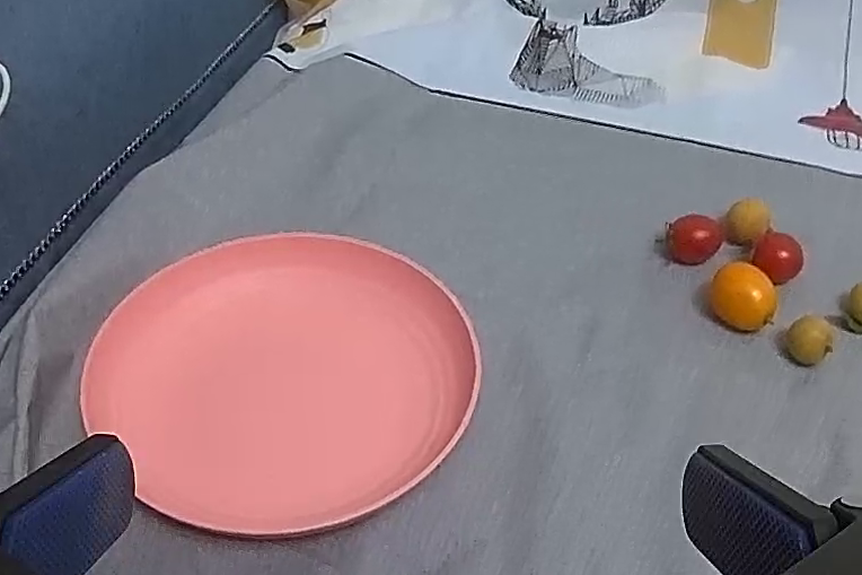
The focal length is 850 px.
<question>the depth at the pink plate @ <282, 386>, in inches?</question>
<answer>The z-distance from the camera to the pink plate @ <282, 386> is 16.6 in.</answer>
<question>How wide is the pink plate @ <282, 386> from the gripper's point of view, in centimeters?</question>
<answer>Width-wise, the pink plate @ <282, 386> comes in at 19.8 cm.</answer>
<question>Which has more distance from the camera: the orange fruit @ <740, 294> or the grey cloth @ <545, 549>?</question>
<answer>As for the grey cloth @ <545, 549> and the orange fruit @ <740, 294>, the farther away is the orange fruit.</answer>
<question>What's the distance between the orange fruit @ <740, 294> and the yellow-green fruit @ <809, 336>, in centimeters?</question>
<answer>The 3D distance between the orange fruit @ <740, 294> and the yellow-green fruit @ <809, 336> comes to 4.6 cm.</answer>
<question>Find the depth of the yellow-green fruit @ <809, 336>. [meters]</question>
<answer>The yellow-green fruit @ <809, 336> has a depth from the camera of 0.424 m.</answer>
